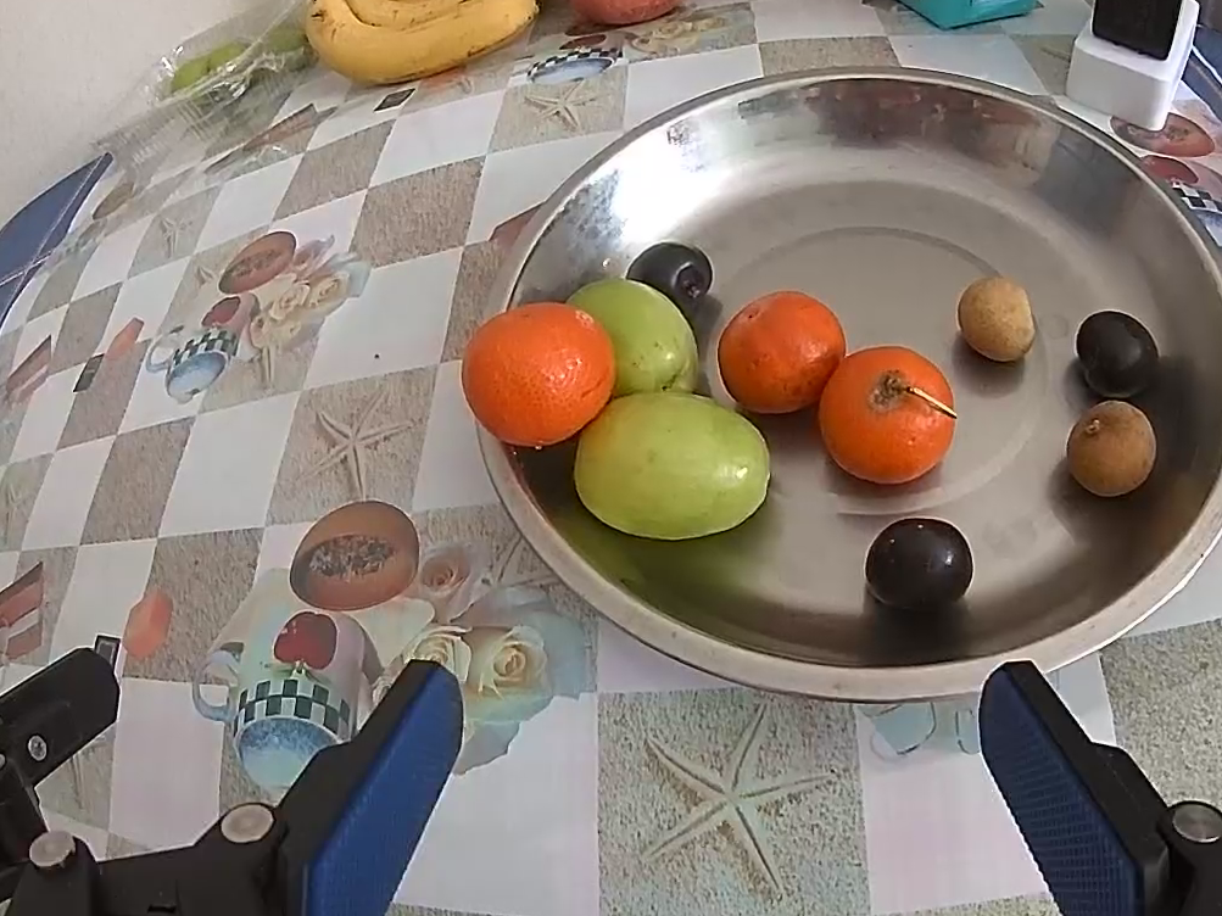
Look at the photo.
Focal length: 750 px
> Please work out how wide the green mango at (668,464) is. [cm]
Approximately 5.0 centimetres
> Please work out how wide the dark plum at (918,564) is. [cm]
Approximately 2.7 centimetres
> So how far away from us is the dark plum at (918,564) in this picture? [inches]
Approximately 6.9 inches
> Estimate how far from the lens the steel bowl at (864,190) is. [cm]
Approximately 26.9 centimetres
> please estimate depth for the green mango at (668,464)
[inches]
Approximately 7.3 inches
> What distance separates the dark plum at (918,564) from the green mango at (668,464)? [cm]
Approximately 6.6 centimetres
